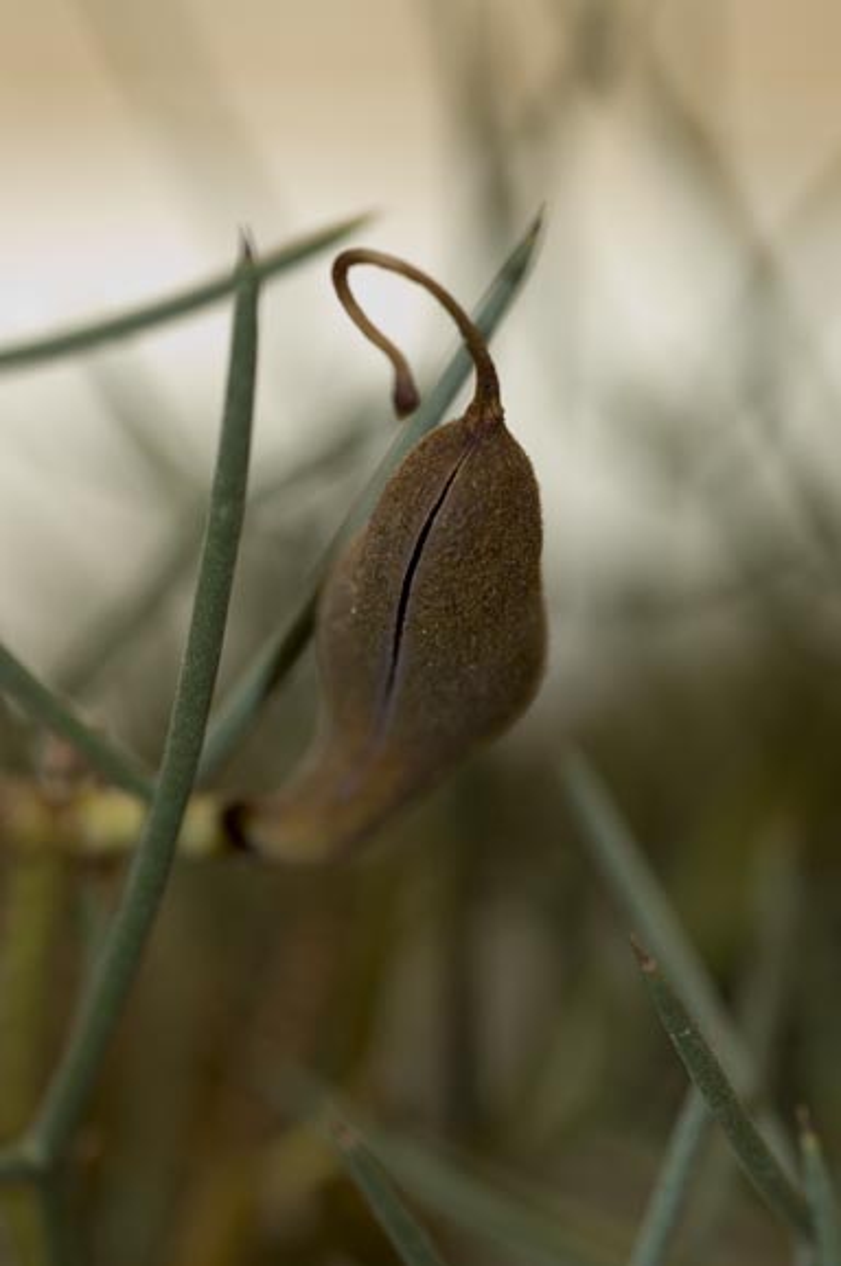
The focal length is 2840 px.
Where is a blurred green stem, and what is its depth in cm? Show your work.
Position in the image: (176, 763)
Edge pixels: (51, 1170), (248, 257)
Size in the image = √((248 - 51)² + (1170 - 257)²) = 934 px
Actual size ≈ 2.5 cm
Distance = focal length · actual size / size in the image = 2840 · 2.5 / 934 = 7.6 cm
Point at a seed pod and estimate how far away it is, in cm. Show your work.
Position in the image: (417, 614)
Edge pixels: (342, 850), (482, 338)
Size in the image = √((482 - 342)² + (850 - 338)²) = 531 px
Actual size ≈ 1.4 cm
Distance = focal length · actual size / size in the image = 2840 · 1.4 / 531 = 7.5 cm
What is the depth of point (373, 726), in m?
0.082
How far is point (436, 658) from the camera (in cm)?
7.8
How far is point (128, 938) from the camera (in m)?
0.080
